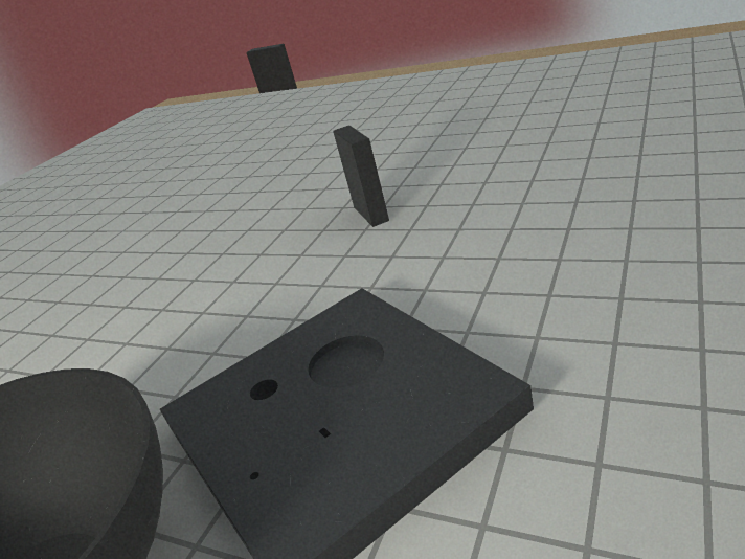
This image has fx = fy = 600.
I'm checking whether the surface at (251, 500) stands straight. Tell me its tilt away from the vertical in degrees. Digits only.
90
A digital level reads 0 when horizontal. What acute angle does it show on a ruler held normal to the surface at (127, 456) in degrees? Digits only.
35
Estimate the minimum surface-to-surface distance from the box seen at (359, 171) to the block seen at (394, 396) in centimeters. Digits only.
14.5
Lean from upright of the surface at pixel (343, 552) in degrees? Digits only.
0
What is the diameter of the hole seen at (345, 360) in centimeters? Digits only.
5.4
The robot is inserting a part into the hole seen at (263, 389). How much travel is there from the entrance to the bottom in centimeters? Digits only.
1.2
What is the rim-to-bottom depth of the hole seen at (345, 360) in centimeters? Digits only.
0.7
